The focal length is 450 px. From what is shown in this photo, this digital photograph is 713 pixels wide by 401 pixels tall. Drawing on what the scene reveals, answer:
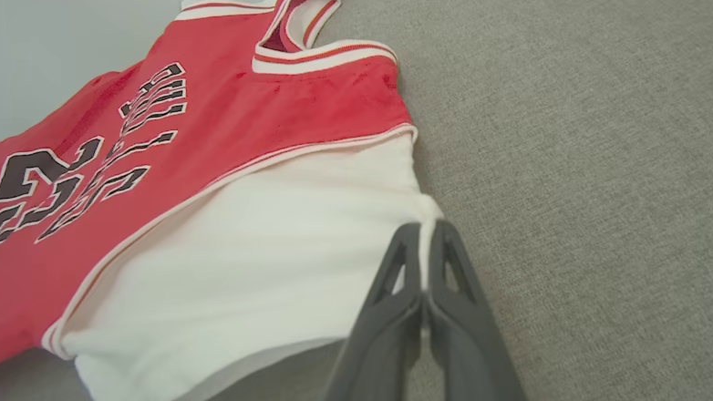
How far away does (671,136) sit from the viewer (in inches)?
6.21

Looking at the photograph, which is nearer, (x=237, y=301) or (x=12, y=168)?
(x=237, y=301)

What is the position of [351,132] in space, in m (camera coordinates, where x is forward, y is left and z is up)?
(0.213, 0.002, 0.032)

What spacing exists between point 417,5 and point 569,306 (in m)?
0.23

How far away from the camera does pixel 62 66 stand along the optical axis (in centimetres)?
62.4

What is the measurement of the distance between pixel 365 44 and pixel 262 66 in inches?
2.72

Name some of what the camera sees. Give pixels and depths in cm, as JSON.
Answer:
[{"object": "white sleeve", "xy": [249, 282], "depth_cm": 16.6}]

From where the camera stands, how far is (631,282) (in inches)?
5.26

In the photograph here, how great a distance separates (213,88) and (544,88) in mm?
198

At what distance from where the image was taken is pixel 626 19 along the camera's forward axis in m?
0.21

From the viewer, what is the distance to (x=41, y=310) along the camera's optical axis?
21.0 centimetres

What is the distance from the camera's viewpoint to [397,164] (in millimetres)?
187

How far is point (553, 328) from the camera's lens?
0.14 metres

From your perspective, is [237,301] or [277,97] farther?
[277,97]

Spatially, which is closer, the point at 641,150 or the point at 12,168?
the point at 641,150

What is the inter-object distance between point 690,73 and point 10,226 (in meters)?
0.38

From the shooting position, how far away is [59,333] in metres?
0.17

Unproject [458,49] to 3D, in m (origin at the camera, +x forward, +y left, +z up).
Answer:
(0.243, -0.056, 0.084)
